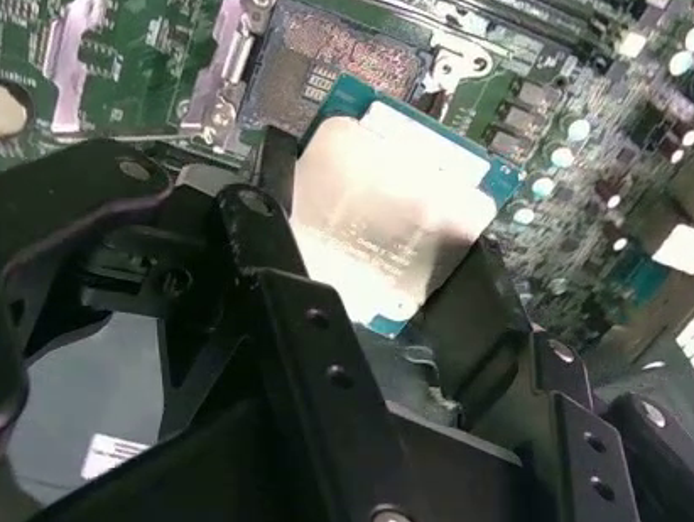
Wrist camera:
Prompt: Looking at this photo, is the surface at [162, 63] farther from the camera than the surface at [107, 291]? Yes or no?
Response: Yes.

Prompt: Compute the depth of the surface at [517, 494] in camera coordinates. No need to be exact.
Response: I'd estimate 3 inches.

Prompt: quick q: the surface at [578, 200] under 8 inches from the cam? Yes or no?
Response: No.

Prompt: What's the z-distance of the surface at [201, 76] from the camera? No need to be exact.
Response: About 9 inches from the camera.

